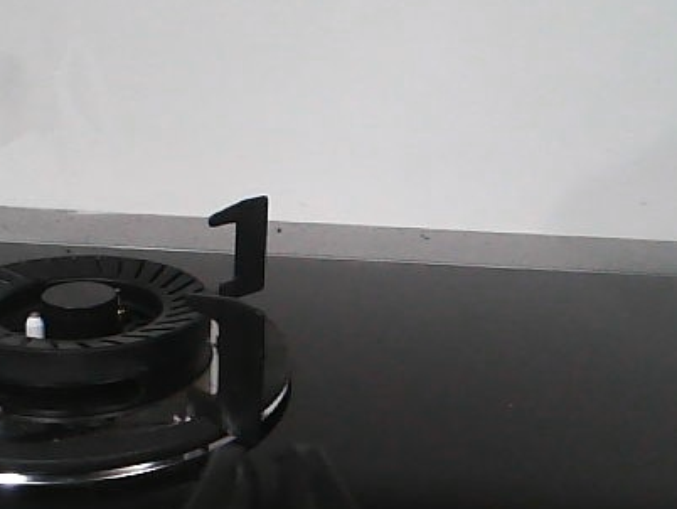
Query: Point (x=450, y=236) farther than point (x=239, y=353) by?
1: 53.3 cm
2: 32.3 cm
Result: 2
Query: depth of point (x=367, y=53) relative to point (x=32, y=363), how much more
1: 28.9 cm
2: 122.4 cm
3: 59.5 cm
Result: 1
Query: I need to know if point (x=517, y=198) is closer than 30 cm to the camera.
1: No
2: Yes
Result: 1
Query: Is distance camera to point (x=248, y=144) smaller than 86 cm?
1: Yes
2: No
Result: 1
